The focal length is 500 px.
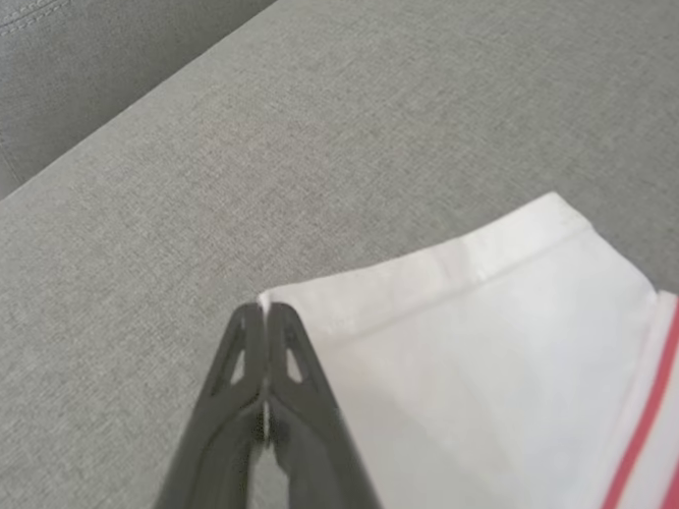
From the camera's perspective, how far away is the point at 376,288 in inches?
6.78

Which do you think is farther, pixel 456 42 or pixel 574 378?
pixel 456 42

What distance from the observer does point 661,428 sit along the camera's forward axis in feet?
0.50

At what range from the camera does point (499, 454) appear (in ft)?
0.50

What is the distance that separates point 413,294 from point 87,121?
0.985ft

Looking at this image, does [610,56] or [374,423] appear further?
[610,56]

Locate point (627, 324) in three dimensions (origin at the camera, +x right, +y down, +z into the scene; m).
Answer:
(0.089, 0.022, 0.167)

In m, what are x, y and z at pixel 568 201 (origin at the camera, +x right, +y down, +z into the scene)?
(0.080, -0.019, 0.190)

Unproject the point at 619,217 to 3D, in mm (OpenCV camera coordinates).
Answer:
(96, -13, 187)

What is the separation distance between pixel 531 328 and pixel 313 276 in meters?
0.07

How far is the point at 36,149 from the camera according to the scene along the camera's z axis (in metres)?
0.35

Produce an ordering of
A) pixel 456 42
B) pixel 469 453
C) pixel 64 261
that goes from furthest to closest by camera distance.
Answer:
pixel 456 42, pixel 64 261, pixel 469 453

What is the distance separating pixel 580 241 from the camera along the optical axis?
182mm

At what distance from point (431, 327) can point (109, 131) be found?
0.17 m

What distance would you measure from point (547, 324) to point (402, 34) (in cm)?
14.3

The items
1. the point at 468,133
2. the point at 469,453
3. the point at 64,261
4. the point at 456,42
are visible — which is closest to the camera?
the point at 469,453

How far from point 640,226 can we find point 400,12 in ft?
0.46

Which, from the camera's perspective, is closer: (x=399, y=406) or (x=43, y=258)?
(x=399, y=406)

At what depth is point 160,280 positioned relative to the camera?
176 mm

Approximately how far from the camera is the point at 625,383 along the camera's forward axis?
159 mm

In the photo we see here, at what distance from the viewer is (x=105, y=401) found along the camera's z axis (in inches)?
6.11

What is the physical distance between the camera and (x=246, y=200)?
7.57 inches

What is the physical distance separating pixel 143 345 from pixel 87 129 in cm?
25.9
